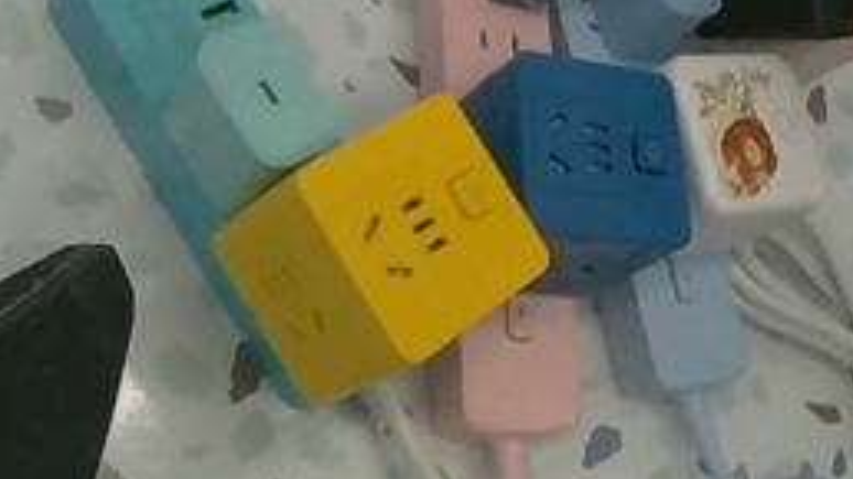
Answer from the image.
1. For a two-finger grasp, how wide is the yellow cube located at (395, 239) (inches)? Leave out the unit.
3.1
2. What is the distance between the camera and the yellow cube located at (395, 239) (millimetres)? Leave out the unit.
339
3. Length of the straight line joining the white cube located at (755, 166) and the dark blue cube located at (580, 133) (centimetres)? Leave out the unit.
6.7
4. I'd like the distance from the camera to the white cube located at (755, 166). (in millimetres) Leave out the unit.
422
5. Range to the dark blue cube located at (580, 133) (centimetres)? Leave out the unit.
39.1
